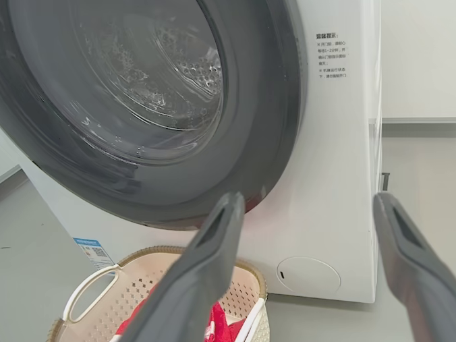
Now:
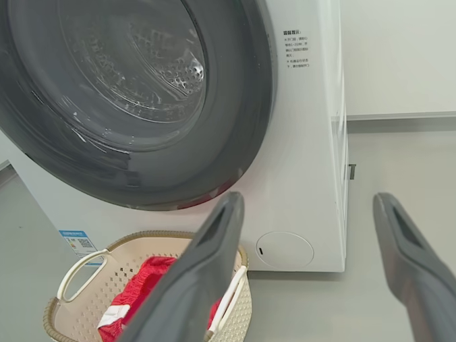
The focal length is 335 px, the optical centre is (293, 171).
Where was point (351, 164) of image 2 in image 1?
[384, 173]
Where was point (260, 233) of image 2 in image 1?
[282, 257]
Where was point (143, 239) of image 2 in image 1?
[157, 255]
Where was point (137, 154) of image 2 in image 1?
[149, 167]
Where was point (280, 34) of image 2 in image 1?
[313, 37]
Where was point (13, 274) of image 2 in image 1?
[31, 276]
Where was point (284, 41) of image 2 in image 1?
[317, 46]
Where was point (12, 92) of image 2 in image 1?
[19, 95]
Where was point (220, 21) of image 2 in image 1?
[239, 22]
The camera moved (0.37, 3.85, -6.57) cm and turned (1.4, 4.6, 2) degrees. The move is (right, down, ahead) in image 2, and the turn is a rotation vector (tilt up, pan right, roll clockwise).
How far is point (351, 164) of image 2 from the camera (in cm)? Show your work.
Match in image 1: (384, 173)
Lens distortion: small
Without the rotation = (384, 173) rotated by (-1.4, -4.6, -2) degrees = (356, 178)
Disparity in y = 178 - 164 = 14 px
Pixels from centre = 178 - 171 = 7 px
Depth = (focal length × move down - pixels from centre × move ahead) / disparity = (335 × 3.85 - 7 × (-6.57)) / 14 = (1289.75 - (-45.99)) / 14 = 1335.74 / 14 = 95.4 cm
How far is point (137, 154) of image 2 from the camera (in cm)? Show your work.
Match in image 1: (149, 167)
Lens distortion: small
Without the rotation = (149, 167) rotated by (-1.4, -4.6, -2) degrees = (116, 181)
Disparity in y = 181 - 154 = 27 px
Pixels from centre = 181 - 171 = 10 px
Depth = (focal length × move down - pixels from centre × move ahead) / disparity = (335 × 3.85 - 10 × (-6.57)) / 27 = (1289.75 - (-65.7)) / 27 = 1355.45 / 27 = 50.2 cm
